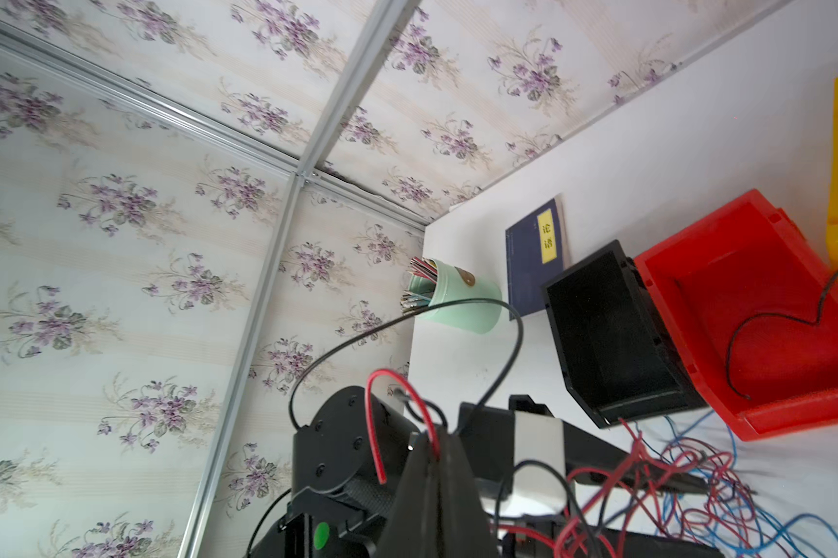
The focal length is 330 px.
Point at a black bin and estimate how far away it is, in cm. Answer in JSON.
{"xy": [627, 379], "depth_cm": 41.8}
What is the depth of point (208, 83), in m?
0.654
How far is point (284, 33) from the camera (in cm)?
55.2
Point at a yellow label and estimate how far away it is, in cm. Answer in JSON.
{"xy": [546, 221], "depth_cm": 59.2}
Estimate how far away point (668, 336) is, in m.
0.341
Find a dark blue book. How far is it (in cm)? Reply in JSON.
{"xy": [536, 249], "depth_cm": 59.5}
